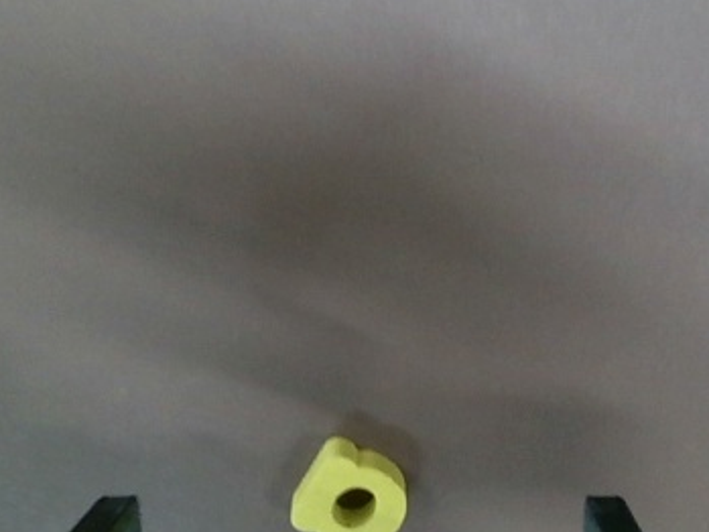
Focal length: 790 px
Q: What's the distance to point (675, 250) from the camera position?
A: 6.9 inches.
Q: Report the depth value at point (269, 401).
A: 7.5 inches.
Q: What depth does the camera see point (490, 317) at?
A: 7.2 inches.
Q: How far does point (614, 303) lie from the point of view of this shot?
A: 7.1 inches.
